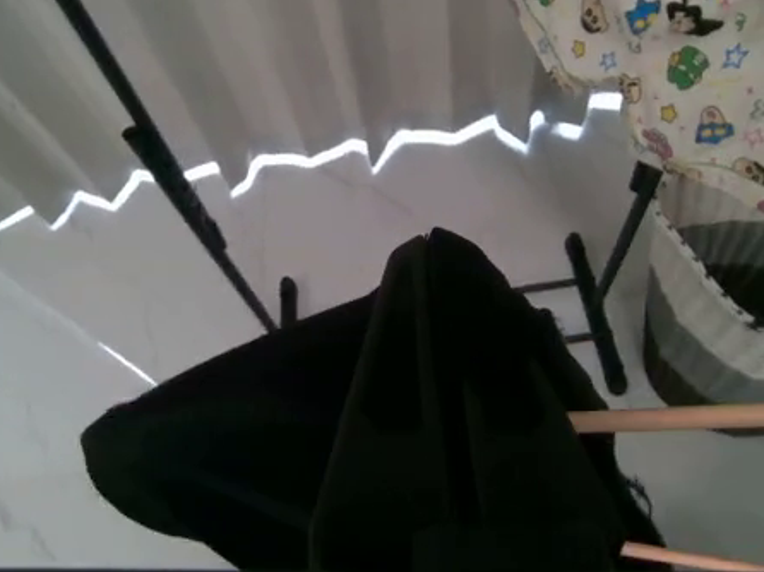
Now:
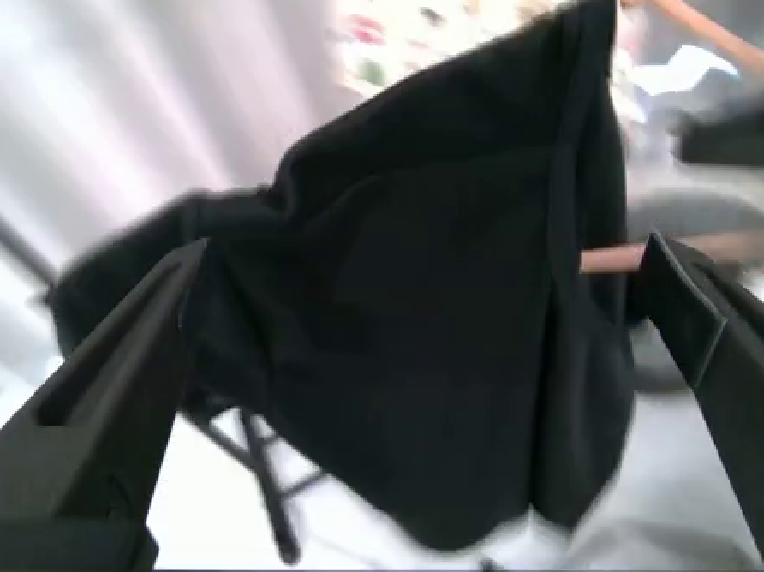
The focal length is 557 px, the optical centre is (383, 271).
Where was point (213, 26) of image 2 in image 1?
out of view
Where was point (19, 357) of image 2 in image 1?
[100, 170]
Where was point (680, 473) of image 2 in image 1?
[690, 508]
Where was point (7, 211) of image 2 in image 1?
[119, 17]
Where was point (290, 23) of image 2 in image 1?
out of view
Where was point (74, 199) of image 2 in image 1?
[187, 25]
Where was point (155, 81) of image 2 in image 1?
out of view
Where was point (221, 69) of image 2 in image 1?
out of view
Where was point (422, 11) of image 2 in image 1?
out of view
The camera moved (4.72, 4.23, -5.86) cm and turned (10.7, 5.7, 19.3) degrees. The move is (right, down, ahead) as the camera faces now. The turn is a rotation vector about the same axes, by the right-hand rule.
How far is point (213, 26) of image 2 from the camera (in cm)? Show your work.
Same point in image 1: out of view, so can't triangulate
Depth ≈ 114.6 cm
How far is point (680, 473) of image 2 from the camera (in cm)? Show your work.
Same point in image 1: (690, 508)
Lens distortion: small
With the camera's turn undone = (690, 508) rotated by (-10.7, -5.7, -19.3) degrees = (722, 508)
Disparity in x = 722 − 680 = 42 px
Pixels from centre = 722 − 383 = 339 px
Depth = (focal length × move right − pixels from centre × move ahead) ÷ disparity = (557 × 4.72 − 339 × (-5.86)) ÷ 42 = (2629.04 − (-1986.54)) ÷ 42 = 4615.58 ÷ 42 = 109.9 cm
